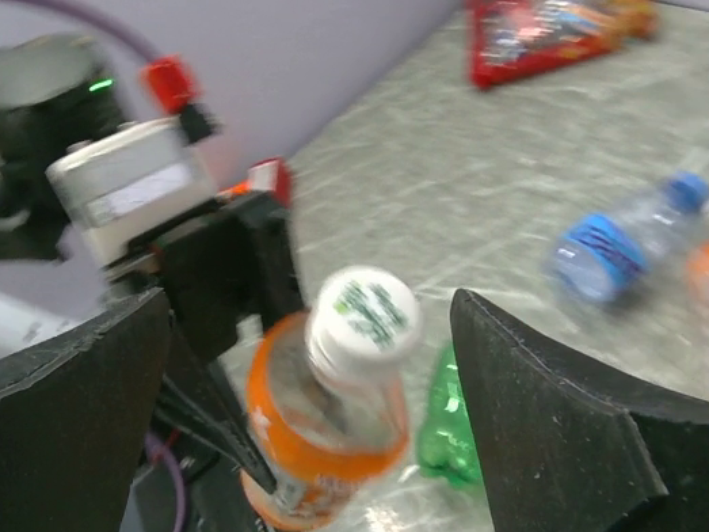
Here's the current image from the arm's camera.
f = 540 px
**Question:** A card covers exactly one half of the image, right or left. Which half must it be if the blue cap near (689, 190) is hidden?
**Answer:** Right

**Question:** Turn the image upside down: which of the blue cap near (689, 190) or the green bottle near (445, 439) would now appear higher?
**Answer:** The green bottle

